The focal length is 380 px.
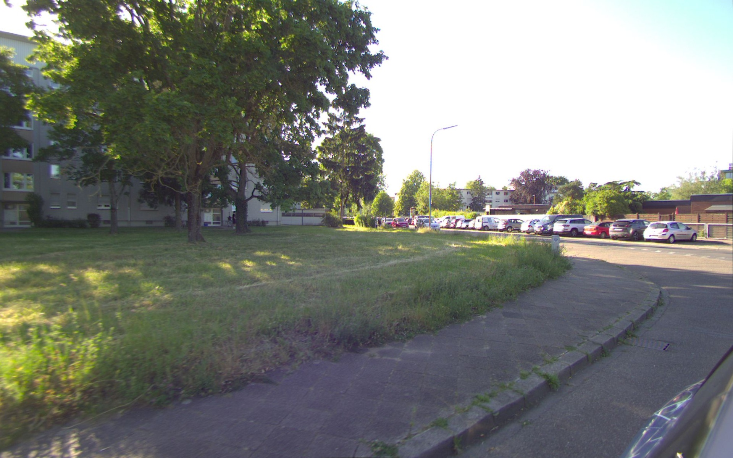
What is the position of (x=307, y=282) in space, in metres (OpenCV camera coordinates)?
(-0.96, 0.98, 6.75)

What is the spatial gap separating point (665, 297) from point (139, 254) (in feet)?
43.2

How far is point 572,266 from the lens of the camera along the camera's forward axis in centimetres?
1101

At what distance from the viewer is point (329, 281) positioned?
689 cm

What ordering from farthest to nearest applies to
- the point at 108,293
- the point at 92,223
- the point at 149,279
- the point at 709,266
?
the point at 92,223 → the point at 709,266 → the point at 149,279 → the point at 108,293

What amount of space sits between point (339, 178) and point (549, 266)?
37762 mm

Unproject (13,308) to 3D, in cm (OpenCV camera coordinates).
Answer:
(-465, 108, 506)

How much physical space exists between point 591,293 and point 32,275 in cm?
1087

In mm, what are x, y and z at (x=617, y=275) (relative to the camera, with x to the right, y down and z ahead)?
(6534, 1241, 9664)

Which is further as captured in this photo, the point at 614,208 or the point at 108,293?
the point at 614,208

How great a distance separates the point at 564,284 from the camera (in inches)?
314

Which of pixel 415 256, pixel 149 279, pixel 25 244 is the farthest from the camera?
pixel 25 244

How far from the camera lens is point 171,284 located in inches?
262

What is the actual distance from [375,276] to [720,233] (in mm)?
33804

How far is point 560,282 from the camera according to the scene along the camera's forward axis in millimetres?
8296

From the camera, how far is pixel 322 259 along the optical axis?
1044 centimetres

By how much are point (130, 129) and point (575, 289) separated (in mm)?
11591

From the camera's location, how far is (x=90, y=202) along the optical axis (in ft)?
120

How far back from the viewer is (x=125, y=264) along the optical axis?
918 cm

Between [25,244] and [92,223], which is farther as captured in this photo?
[92,223]

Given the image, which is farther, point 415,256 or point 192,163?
point 192,163

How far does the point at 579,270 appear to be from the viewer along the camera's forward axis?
10.2 meters

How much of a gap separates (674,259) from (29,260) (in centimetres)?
2014
